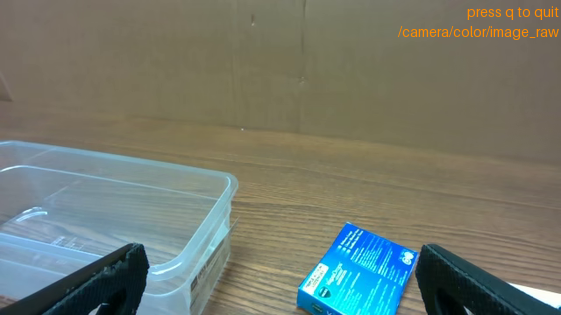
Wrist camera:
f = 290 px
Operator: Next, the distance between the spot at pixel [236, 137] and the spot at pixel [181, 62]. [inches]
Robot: roughly 8.0 inches
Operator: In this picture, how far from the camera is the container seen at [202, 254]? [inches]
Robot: roughly 9.1 inches
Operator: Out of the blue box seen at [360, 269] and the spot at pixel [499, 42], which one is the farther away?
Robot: the spot at pixel [499, 42]
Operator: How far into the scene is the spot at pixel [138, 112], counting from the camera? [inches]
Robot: roughly 27.9 inches
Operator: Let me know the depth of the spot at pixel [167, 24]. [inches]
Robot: roughly 23.0 inches
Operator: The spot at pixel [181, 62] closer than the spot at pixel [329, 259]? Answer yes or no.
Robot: no
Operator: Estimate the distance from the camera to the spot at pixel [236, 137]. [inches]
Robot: roughly 24.4 inches
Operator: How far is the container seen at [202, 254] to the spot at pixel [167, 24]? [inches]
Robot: roughly 20.7 inches
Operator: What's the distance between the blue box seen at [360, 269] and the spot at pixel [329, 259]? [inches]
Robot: roughly 1.2 inches
